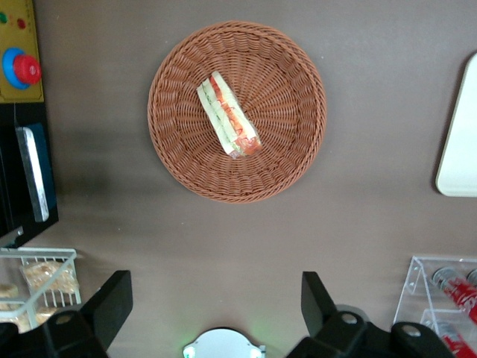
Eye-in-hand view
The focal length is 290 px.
Q1. Looking at the reddish-brown wicker basket near (291, 160), how wide is it? Answer in centimetres. Number only.
A1. 29.1

Q2. The sandwich near (229, 114) and the reddish-brown wicker basket near (291, 160): which one is nearer to the camera?
A2. sandwich

